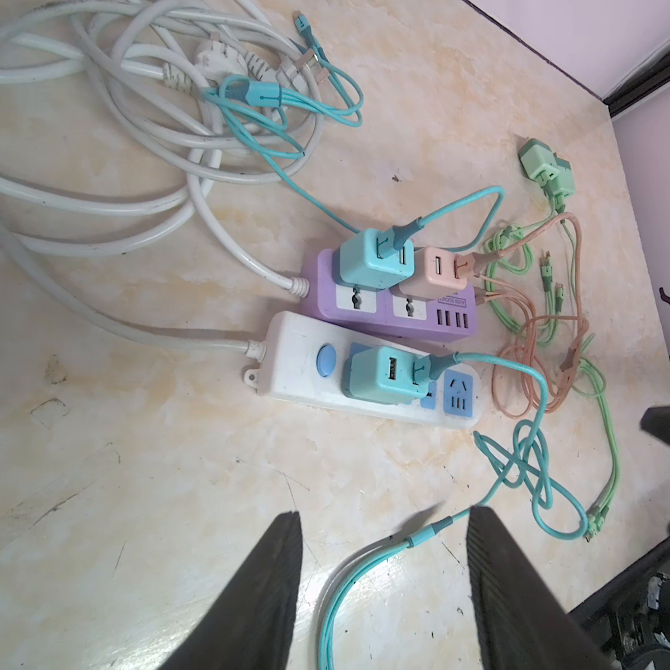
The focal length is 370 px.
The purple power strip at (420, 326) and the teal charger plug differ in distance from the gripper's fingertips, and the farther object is the purple power strip.
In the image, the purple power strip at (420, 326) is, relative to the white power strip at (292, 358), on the right.
